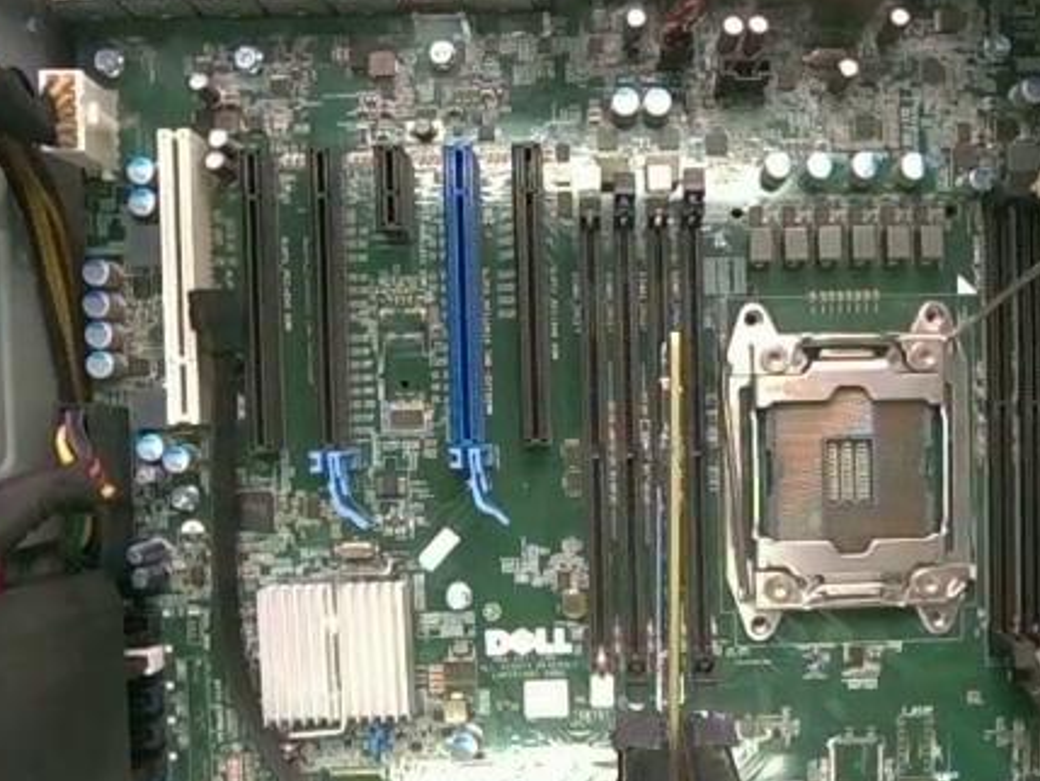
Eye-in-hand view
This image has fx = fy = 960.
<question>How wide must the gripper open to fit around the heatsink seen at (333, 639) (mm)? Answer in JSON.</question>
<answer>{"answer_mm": 46}</answer>
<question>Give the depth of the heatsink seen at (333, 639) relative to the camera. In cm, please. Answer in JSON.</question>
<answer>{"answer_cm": 29}</answer>
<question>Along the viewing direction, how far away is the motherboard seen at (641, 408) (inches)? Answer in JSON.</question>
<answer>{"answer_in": 12}</answer>
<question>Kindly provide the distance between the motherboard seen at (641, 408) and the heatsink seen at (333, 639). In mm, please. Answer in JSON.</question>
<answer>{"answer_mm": 117}</answer>
